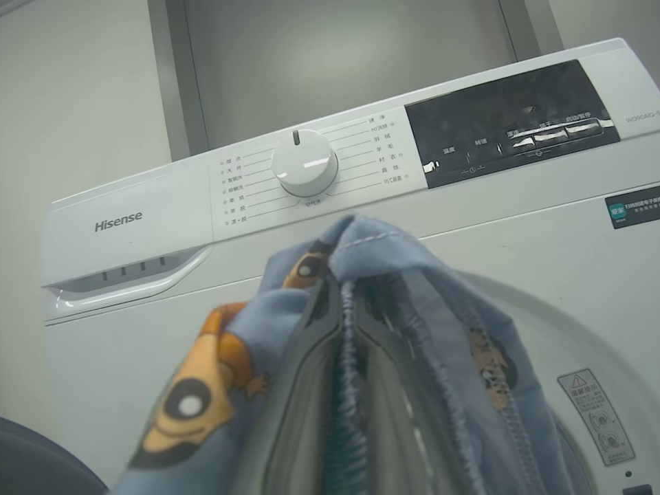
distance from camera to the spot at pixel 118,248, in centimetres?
34.2
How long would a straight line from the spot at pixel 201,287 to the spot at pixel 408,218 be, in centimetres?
19.3
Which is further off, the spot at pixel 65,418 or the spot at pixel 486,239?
spot at pixel 65,418
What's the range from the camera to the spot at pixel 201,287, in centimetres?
31.0
